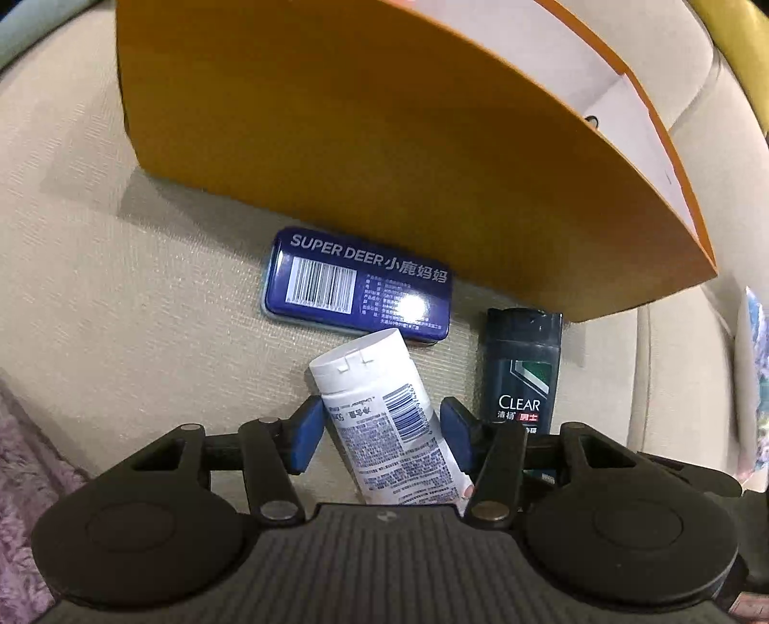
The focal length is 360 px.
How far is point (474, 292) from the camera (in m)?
0.203
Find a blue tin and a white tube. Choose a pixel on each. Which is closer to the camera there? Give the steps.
Blue tin: at (358, 287), depth ≈ 15.9 cm
White tube: at (384, 423), depth ≈ 13.0 cm
Depths: 13.0 < 15.9
Answer: white tube
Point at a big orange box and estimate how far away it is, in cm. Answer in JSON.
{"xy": [365, 143], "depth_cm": 10.6}
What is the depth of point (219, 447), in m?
0.082
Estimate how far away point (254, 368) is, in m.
0.143
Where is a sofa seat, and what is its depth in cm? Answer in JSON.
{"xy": [120, 268], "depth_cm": 11.8}
